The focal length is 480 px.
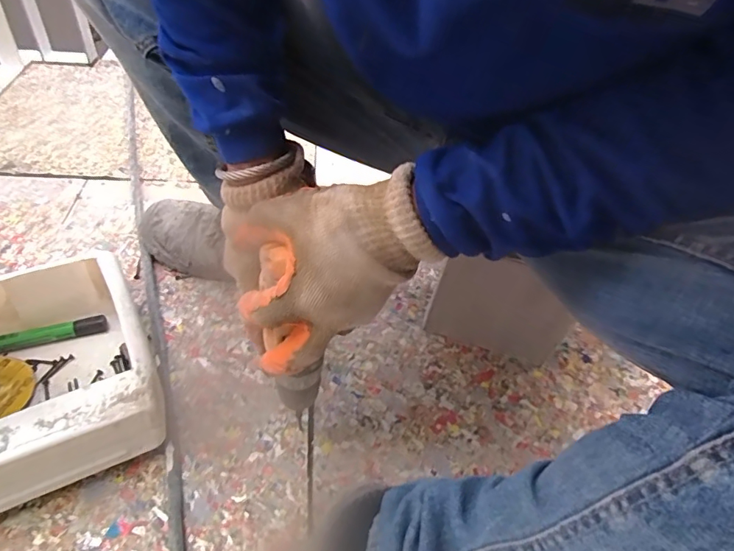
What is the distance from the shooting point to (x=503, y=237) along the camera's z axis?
27.7 centimetres

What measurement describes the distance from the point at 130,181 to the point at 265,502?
1.758 feet

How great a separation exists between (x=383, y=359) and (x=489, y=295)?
0.14 metres

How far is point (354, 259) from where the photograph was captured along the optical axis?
0.970 feet

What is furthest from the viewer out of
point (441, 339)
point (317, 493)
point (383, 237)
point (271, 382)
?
point (441, 339)

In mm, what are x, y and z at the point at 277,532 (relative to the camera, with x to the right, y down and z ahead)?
(-83, 234, 432)

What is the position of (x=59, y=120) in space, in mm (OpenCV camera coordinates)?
(-565, -284, 840)

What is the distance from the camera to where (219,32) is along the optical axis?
1.015ft

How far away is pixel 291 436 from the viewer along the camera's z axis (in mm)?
498

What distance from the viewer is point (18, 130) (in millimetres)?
801

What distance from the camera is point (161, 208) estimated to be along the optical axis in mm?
616

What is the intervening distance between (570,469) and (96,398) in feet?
1.19

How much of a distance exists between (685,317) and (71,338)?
1.866 feet

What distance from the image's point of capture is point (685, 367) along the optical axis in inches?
9.85

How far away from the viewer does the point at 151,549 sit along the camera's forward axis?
405 millimetres

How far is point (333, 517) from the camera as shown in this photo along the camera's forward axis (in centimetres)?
45.0

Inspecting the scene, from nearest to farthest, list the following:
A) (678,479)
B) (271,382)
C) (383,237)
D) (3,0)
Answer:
(678,479) < (383,237) < (271,382) < (3,0)

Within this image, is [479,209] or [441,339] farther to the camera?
[441,339]

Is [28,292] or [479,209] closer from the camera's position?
[479,209]

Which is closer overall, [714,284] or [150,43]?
[714,284]

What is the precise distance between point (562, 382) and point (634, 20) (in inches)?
18.44

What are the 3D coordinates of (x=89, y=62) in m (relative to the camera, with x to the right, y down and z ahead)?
(-0.606, -0.463, 1.004)

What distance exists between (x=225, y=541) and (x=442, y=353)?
0.31 metres
